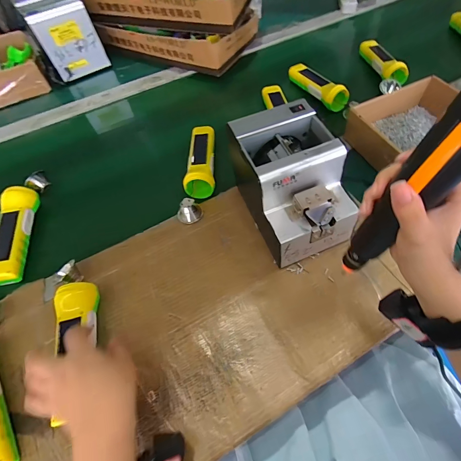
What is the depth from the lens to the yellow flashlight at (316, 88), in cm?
67.7
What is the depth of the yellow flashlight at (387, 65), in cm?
71.4
